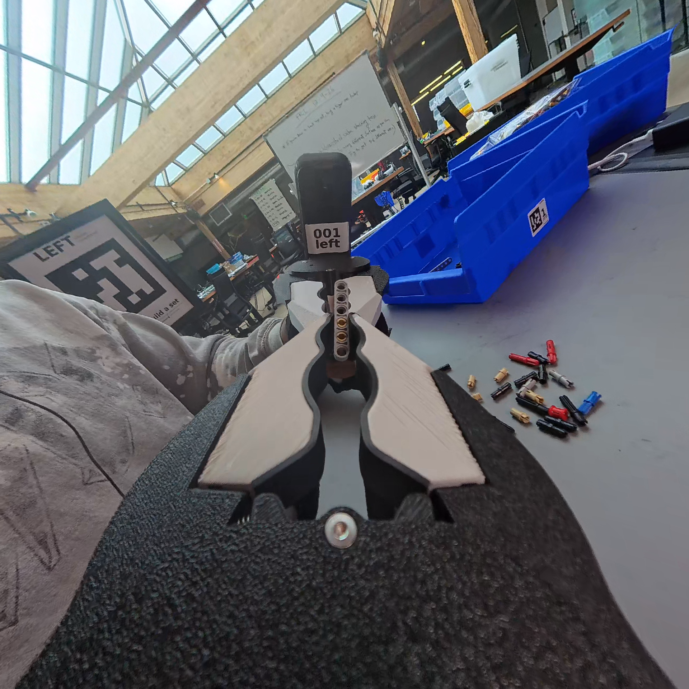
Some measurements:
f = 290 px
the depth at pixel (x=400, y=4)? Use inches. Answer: The distance between the lens and pixel (x=400, y=4) is 192.3 inches.
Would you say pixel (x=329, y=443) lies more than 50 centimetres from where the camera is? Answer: No.
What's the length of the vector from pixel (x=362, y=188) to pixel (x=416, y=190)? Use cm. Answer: Taking depth into account, pixel (x=362, y=188) and pixel (x=416, y=190) are 151.9 centimetres apart.
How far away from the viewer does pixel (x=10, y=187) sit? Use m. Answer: From the lens, pixel (x=10, y=187) is about 4.313 metres away.
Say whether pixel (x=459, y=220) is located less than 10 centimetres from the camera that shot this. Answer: No.
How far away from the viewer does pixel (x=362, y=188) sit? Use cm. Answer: From where the picture was taken, pixel (x=362, y=188) is about 288.1 centimetres away.
